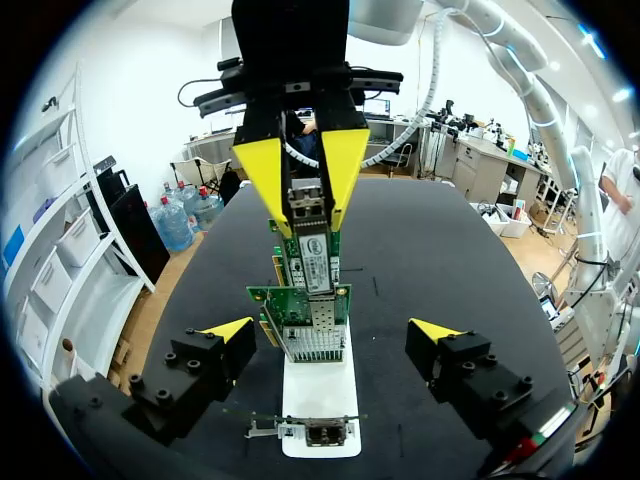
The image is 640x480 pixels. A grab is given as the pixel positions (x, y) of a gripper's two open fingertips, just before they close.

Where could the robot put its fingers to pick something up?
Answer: [[285, 229], [294, 270]]

